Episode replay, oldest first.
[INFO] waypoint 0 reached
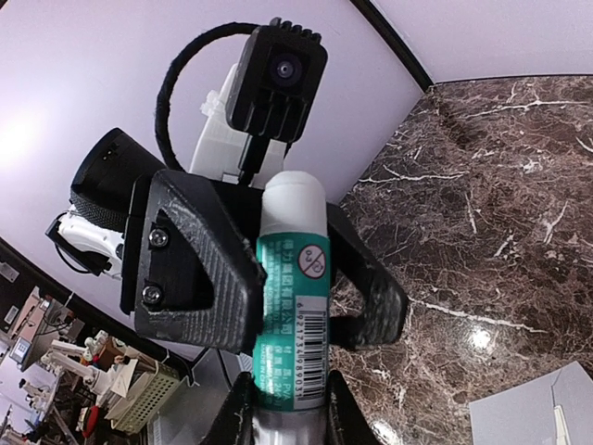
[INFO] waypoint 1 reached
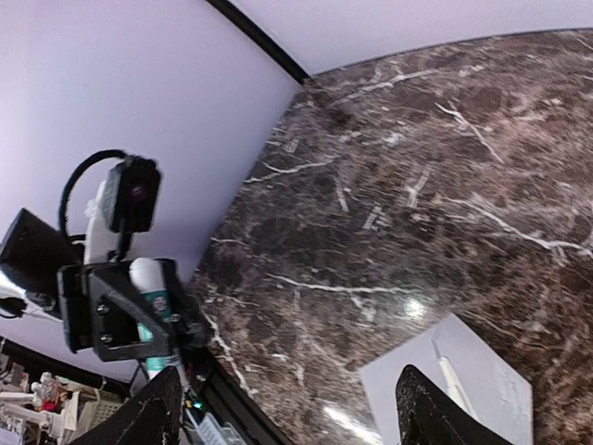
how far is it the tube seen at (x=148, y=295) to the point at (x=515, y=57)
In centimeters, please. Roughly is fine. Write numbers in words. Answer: Fifty-seven centimetres
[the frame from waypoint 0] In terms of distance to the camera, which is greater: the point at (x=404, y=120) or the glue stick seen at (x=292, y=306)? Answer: The point at (x=404, y=120)
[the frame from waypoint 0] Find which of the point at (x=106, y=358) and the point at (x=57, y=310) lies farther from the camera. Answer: The point at (x=106, y=358)
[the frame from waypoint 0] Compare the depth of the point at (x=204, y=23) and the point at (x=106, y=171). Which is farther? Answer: The point at (x=204, y=23)
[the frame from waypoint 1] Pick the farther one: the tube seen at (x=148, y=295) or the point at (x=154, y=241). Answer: The point at (x=154, y=241)
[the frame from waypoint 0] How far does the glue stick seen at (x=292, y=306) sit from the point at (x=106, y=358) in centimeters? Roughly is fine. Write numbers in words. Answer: One hundred thirty-eight centimetres
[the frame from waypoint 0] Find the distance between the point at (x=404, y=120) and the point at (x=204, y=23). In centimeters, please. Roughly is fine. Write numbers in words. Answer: Fifty-three centimetres
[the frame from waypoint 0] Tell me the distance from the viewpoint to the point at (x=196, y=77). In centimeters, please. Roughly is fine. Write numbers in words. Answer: Sixty centimetres
